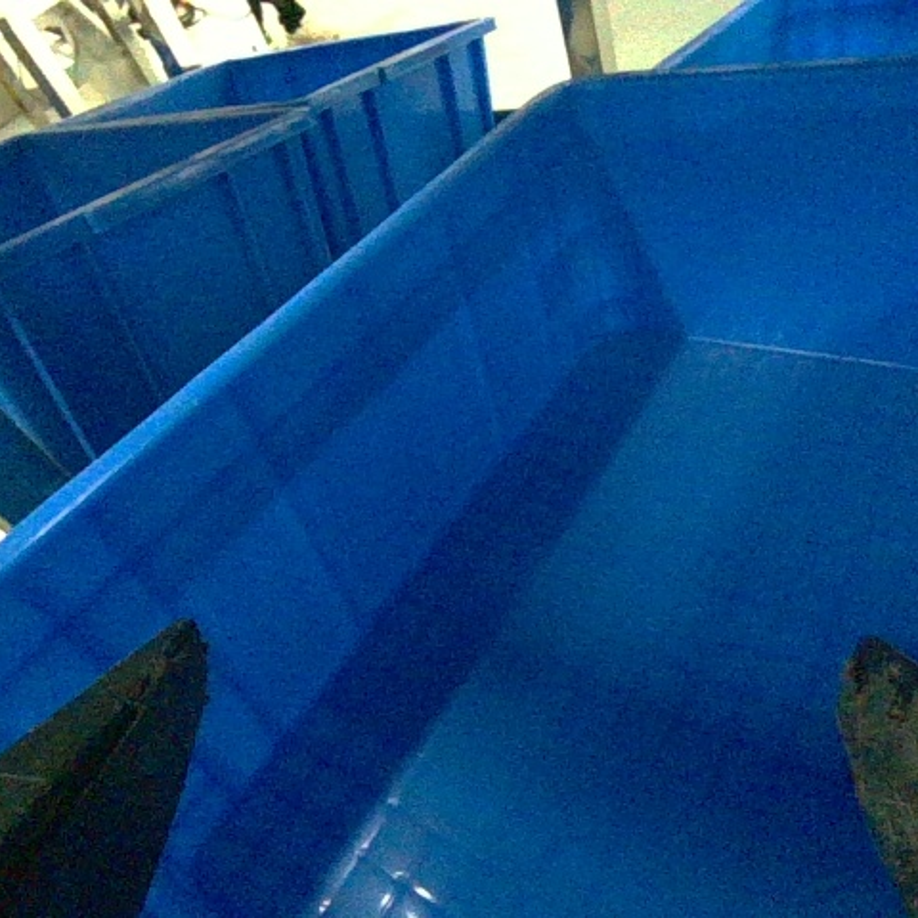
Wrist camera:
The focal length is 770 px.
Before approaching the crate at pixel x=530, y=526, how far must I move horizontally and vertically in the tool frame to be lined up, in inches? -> The in-plane displacement from the gripper axis to the crate at pixel x=530, y=526 amounts to 1.2 inches to the right and 6.3 inches down.
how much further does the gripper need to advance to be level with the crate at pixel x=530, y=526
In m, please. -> 0.268 metres forward.
